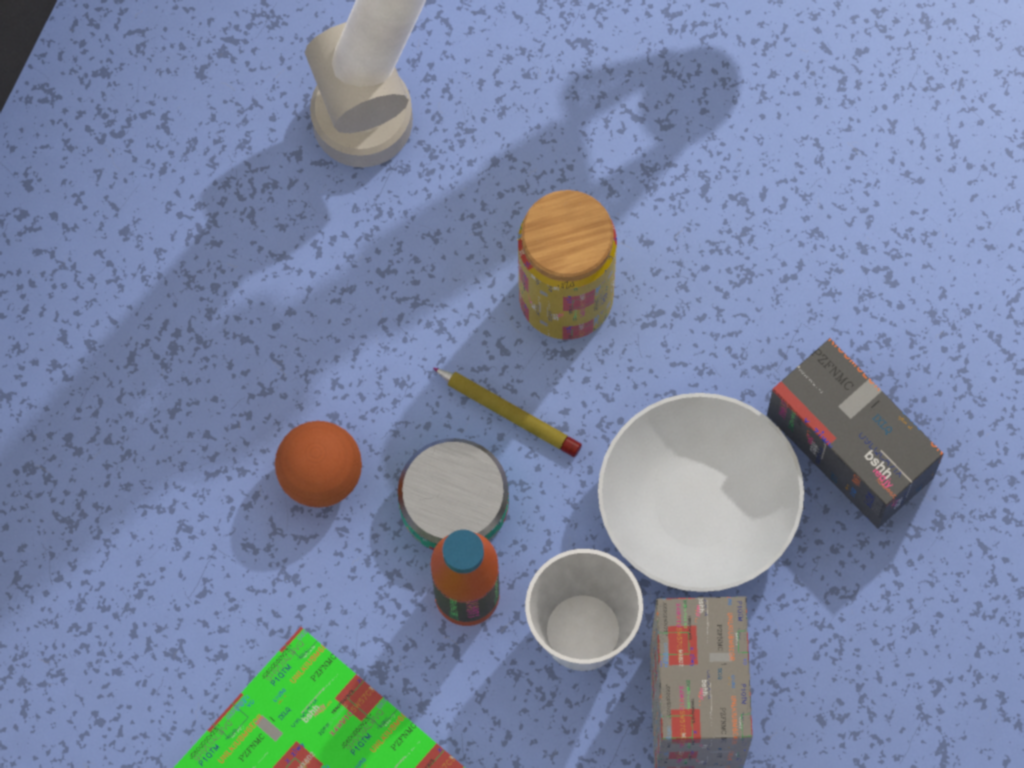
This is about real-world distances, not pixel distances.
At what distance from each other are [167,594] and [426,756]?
0.238 m

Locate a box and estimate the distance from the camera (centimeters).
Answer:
(700, 683), 248.6 centimeters

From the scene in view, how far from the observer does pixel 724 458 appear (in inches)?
106.31

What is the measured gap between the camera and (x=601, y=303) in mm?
2677

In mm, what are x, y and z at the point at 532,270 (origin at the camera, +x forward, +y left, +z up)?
(2608, -15, 85)

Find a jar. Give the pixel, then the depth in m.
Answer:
(566, 264), 2.590 m

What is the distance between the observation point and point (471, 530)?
265.5cm

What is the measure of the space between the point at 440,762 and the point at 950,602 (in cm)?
40.9

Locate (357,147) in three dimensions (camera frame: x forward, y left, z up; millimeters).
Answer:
(2745, 121, 186)

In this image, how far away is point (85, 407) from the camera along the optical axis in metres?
2.722

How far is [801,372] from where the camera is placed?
2650 mm

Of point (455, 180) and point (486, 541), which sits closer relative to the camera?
point (486, 541)

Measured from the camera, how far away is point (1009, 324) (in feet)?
8.974

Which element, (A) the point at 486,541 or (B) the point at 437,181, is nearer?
(A) the point at 486,541

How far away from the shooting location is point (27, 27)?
277.2 cm

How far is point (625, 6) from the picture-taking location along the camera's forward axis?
2.815 meters

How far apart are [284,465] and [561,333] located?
243mm

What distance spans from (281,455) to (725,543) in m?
0.347
